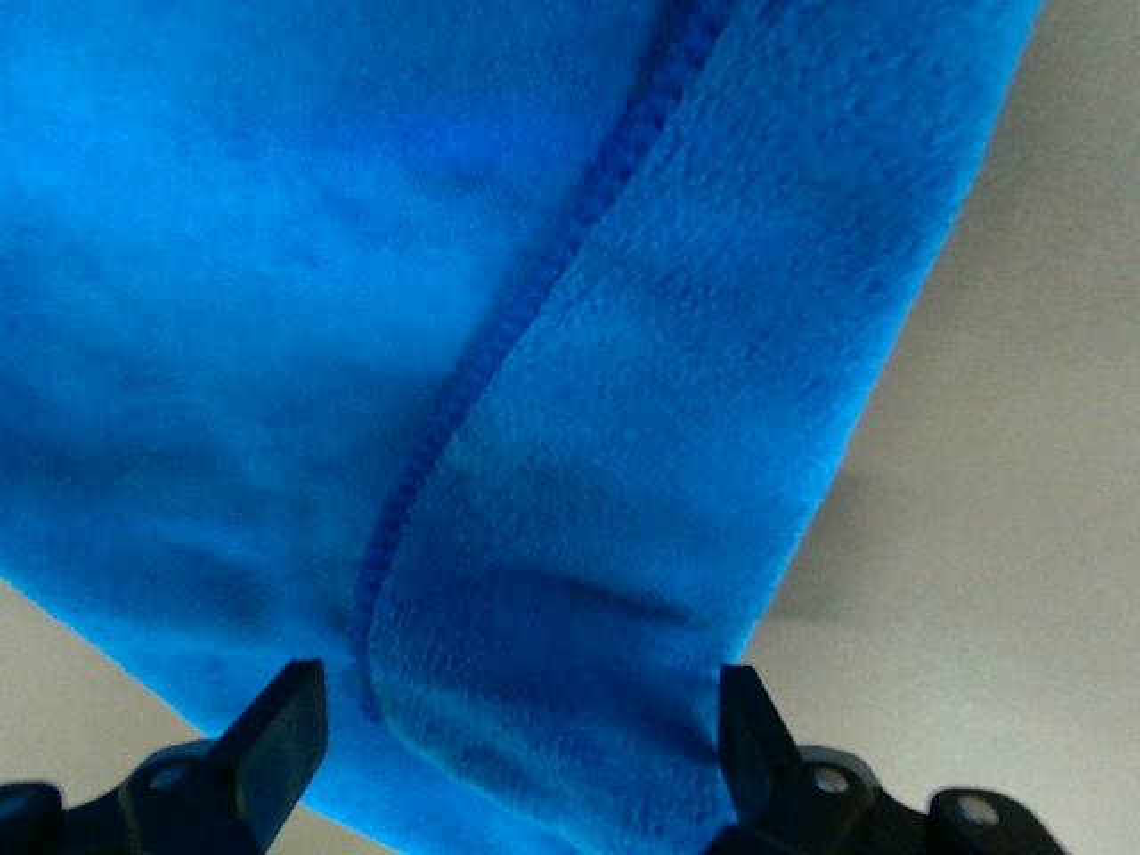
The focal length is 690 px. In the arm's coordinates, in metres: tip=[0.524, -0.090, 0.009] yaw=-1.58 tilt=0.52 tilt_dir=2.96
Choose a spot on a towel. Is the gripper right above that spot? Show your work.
Towel: at (449, 333)
Going straight down, the gripper lands at: (529, 681)
Error right in the picture ≈ -0.011 m
Error up in the picture ≈ 0.087 m
Picture right, in the arm's axes = (cos(yaw), sin(yaw)) = (cos(-1.58), sin(-1.58)) = (-0.009, -1.000)
Picture up, in the arm's axes = (-sin(yaw), cos(yaw)) = (1.000, -0.009)
Move = error right * picture right + error up * picture up = -0.011 * (-0.009, -1.000) + 0.087 * (1.000, -0.009) = (0.087, 0.010) m
Target = tip + move = (0.524, -0.090) + (0.087, 0.010) = (0.611, -0.080) m
Distance to move = sqrt(0.087^2 + 0.010^2) = 0.088 m
Lined up (within 0.02 m)? 0.088 >= 0.02, so no
